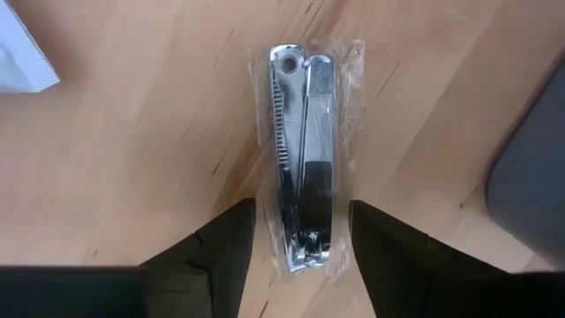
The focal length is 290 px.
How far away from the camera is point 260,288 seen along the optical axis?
11.8 centimetres

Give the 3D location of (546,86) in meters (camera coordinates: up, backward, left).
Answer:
(0.027, -0.103, -0.097)

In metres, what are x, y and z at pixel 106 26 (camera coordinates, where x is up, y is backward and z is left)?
(0.042, -0.089, 0.055)

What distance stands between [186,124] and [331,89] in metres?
0.051

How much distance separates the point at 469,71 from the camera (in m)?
0.101

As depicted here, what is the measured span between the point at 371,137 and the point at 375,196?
0.077ft

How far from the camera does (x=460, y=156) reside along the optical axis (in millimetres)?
109

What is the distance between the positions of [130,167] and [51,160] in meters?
0.027

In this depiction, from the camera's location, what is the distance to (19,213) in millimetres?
103

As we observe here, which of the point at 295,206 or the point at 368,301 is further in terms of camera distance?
the point at 368,301

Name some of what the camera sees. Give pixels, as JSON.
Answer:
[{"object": "clear wrap", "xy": [301, 151]}]

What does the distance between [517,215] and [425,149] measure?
0.039 m

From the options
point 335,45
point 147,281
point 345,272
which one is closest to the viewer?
point 147,281

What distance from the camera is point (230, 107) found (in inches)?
3.87

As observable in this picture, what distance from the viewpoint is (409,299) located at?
0.217 ft

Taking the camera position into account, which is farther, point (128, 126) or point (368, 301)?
point (368, 301)

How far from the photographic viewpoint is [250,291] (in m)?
0.119

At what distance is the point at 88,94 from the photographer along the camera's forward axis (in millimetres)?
94
